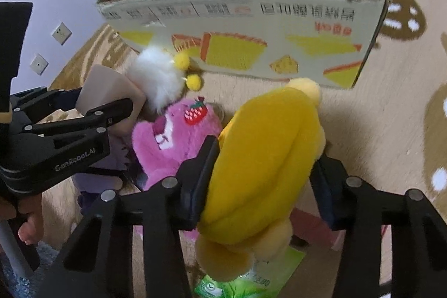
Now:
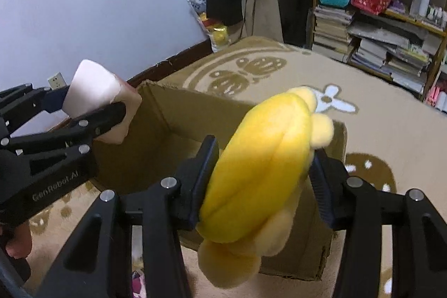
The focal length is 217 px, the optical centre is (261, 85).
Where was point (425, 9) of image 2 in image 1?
out of view
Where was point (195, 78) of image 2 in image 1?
out of view
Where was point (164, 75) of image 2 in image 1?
out of view
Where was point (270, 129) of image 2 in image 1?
moved
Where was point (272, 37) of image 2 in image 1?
out of view
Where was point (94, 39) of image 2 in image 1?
out of view
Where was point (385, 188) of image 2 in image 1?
[413, 11]
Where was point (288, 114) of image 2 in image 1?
moved
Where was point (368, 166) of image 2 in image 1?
out of view
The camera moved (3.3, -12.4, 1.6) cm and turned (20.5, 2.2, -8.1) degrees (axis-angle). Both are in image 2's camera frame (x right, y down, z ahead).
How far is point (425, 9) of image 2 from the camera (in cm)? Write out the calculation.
Same point in image 1: out of view, so can't triangulate
Estimated depth ≈ 75.5 cm
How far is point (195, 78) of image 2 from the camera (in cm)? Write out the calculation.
Same point in image 1: out of view, so can't triangulate
Estimated depth ≈ 46.7 cm
